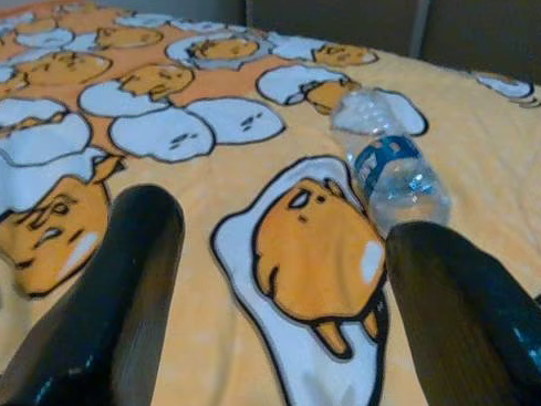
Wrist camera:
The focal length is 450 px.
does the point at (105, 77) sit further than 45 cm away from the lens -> Yes
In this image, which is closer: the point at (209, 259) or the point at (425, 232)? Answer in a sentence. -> The point at (425, 232) is closer to the camera.
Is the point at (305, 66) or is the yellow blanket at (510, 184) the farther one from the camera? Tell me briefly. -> the point at (305, 66)
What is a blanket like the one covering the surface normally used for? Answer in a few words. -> Keeping someone warm
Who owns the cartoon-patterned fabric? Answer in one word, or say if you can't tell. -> Unknown
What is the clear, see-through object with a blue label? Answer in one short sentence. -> It is a plastic bottle.
